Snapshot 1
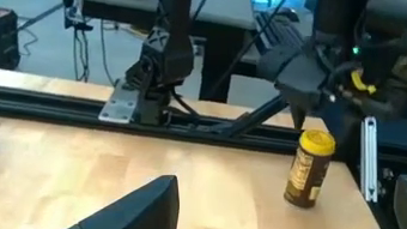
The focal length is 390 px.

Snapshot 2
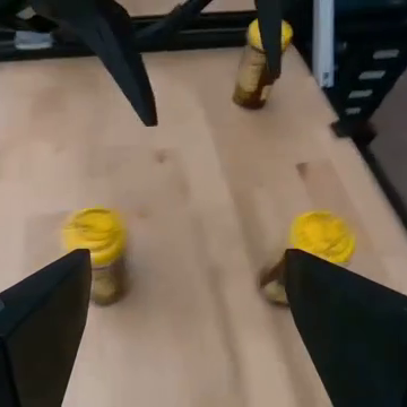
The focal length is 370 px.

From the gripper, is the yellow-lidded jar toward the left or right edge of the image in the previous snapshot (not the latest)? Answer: Right.
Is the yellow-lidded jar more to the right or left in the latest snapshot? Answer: Left.
